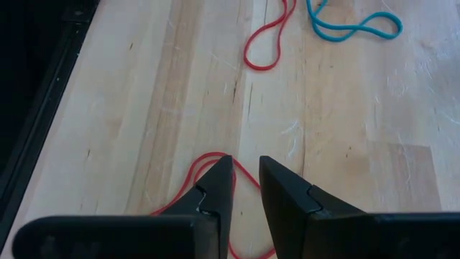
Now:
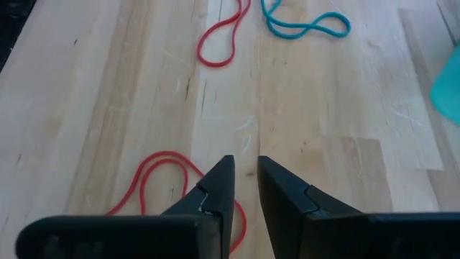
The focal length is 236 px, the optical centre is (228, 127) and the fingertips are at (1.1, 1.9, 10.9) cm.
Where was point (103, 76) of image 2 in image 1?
[157, 79]
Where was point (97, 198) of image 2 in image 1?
[154, 194]
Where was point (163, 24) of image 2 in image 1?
[210, 27]
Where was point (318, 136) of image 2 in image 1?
[364, 141]
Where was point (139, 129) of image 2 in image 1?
[190, 131]
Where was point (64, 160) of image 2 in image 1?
[125, 157]
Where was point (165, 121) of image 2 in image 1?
[214, 124]
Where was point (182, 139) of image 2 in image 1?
[231, 141]
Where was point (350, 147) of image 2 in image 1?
[398, 153]
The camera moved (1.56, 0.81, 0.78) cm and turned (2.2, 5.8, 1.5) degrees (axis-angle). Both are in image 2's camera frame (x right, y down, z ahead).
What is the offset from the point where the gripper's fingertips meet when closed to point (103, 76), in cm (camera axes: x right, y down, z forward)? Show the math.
In image 1: (157, 79)
Lens distortion: small
Corrected for the turn = (157, 79) rotated by (-2.2, -5.8, -1.5) degrees = (129, 89)
Disparity in x = 129 − 103 = 26 px
Pixels from centre = 129 − 228 = -99 px
Depth = (focal length × move right − pixels from centre × move ahead) ÷ disparity = (236 × 1.56 − (-99) × 0.78) ÷ 26 = (368.16 − (-77.22)) ÷ 26 = 445.38 ÷ 26 = 17.1 cm
Right of the camera = (x − centre x) × depth ÷ focal length = (103 − 228) × 17.1 ÷ 236 = -9.1 cm
Down from the camera = (y − centre y) × depth ÷ focal length = (76 − 127) × 17.1 ÷ 236 = -3.7 cm
From the fingertips = (right, down, depth) − fingertips = (-9.1, -3.7, 17.1) − (1.1, 1.9, 10.9) = (-10.2, -5.6, 6.2) cm
Between the fingers? no
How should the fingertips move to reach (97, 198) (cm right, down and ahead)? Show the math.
In image 1: (154, 194)
Lens distortion: small
Corrected for the turn = (154, 194) rotated by (-2.2, -5.8, -1.5) degrees = (128, 209)
Disparity in x = 128 − 97 = 31 px
Pixels from centre = 128 − 228 = -100 px
Depth = (focal length × move right − pixels from centre × move ahead) ÷ disparity = (236 × 1.56 − (-100) × 0.78) ÷ 31 = (368.16 − (-78)) ÷ 31 = 446.16 ÷ 31 = 14.4 cm
Right of the camera = (x − centre x) × depth ÷ focal length = (97 − 228) × 14.4 ÷ 236 = -8.0 cm
Down from the camera = (y − centre y) × depth ÷ focal length = (198 − 127) × 14.4 ÷ 236 = 4.3 cm
From the fingertips = (right, down, depth) − fingertips = (-8.0, 4.3, 14.4) − (1.1, 1.9, 10.9) = (-9.1, 2.4, 3.5) cm
Between the fingers? no
